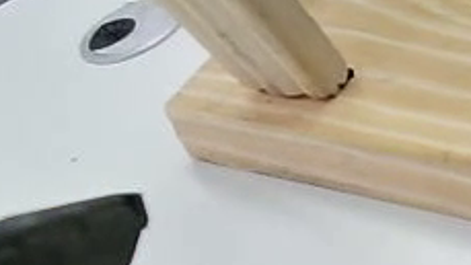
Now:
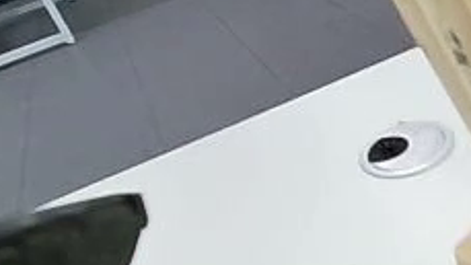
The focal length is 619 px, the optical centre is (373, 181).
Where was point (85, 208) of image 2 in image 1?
on the gripper
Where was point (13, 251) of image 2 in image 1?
on the gripper
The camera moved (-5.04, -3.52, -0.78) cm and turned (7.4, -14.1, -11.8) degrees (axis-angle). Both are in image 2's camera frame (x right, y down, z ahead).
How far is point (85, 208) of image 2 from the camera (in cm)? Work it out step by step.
Same point in image 1: it moves with the camera, so can't triangulate
Depth ≈ 8.1 cm
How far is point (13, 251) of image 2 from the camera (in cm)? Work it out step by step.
Same point in image 1: it moves with the camera, so can't triangulate
Depth ≈ 6.6 cm
